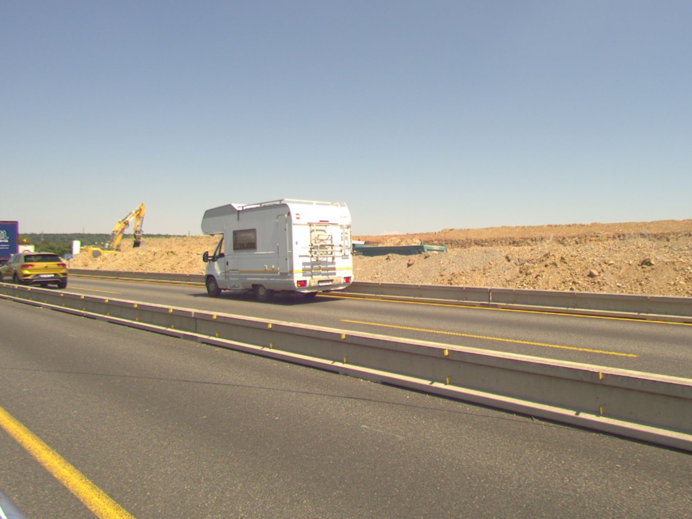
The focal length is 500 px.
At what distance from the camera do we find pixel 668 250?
108ft

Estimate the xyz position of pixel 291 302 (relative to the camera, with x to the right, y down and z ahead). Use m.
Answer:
(-1.50, 1.16, 14.34)

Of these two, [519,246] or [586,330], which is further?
[519,246]

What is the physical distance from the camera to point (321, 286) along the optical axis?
42.9ft

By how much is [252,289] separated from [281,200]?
2822mm

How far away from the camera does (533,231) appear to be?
4242cm

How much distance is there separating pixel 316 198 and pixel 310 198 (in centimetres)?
23

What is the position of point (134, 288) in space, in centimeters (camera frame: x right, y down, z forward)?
(-923, 124, 2307)

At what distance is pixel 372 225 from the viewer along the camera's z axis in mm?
14269

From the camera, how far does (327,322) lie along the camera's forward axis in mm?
10755

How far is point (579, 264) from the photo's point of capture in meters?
17.1

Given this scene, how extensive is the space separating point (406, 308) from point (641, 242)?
30.0 m

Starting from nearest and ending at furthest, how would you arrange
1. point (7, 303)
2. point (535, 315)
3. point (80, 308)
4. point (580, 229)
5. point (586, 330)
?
point (586, 330) < point (535, 315) < point (80, 308) < point (7, 303) < point (580, 229)

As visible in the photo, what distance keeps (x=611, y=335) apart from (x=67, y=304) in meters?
12.6

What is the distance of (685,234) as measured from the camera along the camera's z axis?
33327 millimetres

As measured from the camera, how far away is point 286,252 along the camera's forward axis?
1383cm

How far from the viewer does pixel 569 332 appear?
28.1 ft

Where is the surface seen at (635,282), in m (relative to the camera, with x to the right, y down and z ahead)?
(9.16, 0.71, 15.23)

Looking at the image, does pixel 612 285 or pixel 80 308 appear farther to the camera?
pixel 612 285

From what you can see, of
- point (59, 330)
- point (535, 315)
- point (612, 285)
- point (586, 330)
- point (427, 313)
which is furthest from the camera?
point (612, 285)

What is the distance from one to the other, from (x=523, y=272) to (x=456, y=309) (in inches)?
282

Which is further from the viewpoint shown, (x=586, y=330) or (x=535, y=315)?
(x=535, y=315)

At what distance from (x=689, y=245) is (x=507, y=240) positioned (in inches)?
554
